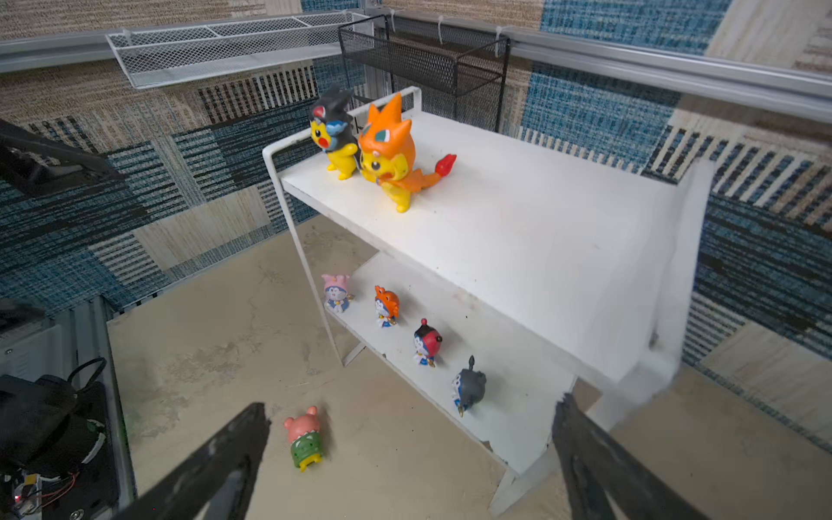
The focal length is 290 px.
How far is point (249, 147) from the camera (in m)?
0.67
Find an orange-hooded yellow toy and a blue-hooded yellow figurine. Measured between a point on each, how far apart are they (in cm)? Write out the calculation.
Orange-hooded yellow toy: at (385, 141), depth: about 18.4 cm
Blue-hooded yellow figurine: at (330, 121), depth: about 22.1 cm
Difference in the image plane: about 5.2 cm
Depth difference = 22.1 - 18.4 = 3.7 cm
Straight-line distance = sqrt(difference in the image plane^2 + depth difference^2) = sqrt(5.2^2 + 3.7^2) = 6.4 cm
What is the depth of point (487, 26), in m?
0.48
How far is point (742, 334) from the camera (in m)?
0.44
